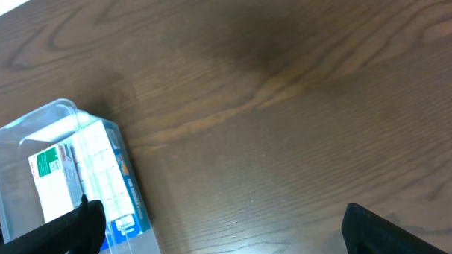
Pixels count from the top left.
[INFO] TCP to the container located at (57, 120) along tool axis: 20.6 centimeters
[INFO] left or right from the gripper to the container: left
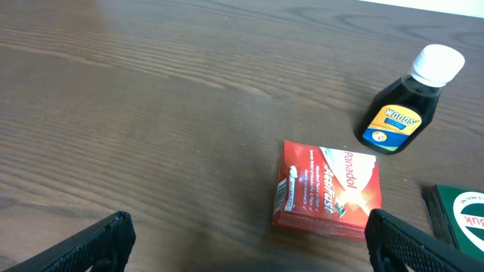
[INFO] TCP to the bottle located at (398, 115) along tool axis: 13.6 centimeters
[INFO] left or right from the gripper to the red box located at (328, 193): right
